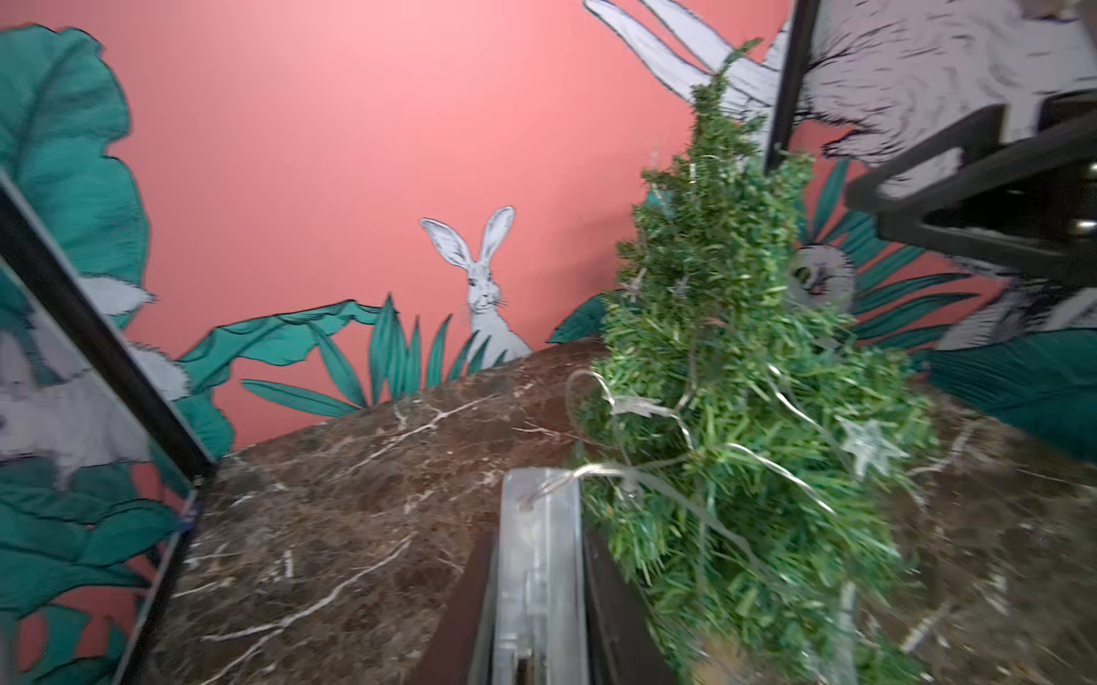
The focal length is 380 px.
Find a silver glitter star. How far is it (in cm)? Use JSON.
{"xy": [874, 452], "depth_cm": 18.4}
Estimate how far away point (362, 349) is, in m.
0.684
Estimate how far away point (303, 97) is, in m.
0.513
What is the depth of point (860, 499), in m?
0.175
